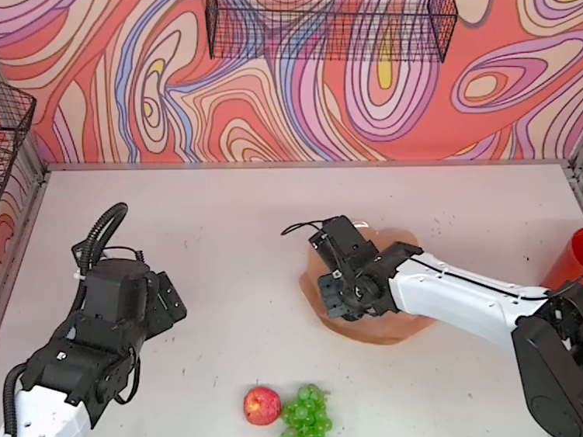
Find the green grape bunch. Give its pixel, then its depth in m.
(305, 417), 0.825 m
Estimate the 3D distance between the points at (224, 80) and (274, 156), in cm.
21.9
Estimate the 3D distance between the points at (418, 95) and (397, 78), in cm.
6.1
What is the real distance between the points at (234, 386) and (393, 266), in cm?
38.3
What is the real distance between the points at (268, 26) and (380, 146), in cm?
37.4
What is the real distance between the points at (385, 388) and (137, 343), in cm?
45.0
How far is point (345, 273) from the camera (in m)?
0.77
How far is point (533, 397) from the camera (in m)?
0.54
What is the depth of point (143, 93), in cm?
113.4
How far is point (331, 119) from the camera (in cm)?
119.8
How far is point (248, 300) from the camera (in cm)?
106.2
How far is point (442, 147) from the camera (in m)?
1.27
